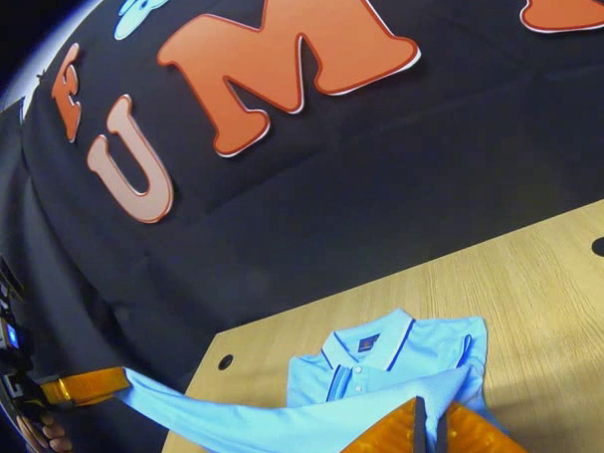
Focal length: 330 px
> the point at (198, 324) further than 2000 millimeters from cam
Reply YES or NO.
NO.
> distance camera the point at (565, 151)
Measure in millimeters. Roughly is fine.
352 millimeters.
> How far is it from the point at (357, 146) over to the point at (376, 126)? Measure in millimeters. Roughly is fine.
43 millimeters.
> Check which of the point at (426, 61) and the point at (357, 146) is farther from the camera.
The point at (357, 146).
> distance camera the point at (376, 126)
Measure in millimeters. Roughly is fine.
425 millimeters.
